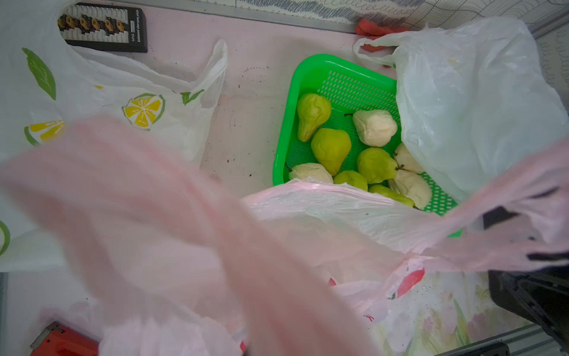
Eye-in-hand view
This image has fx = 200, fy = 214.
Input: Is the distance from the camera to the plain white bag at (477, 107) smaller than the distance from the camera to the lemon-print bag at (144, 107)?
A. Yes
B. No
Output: B
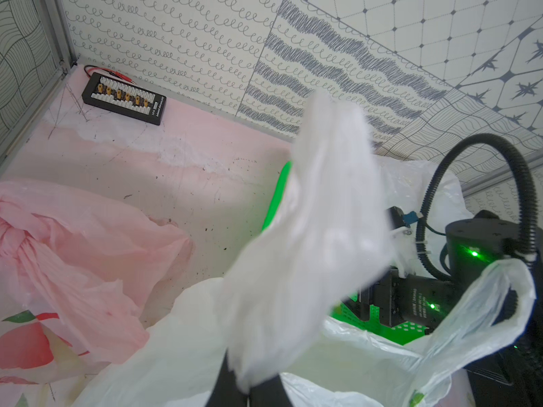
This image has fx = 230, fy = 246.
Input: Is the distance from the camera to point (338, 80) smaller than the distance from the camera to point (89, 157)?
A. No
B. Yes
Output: A
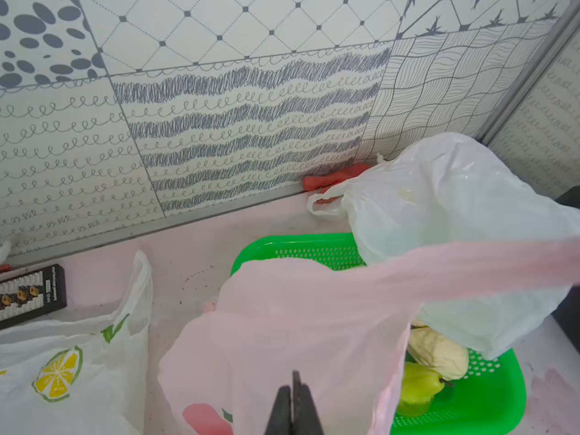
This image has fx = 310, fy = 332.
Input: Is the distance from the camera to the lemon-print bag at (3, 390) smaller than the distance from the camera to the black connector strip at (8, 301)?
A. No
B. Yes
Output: B
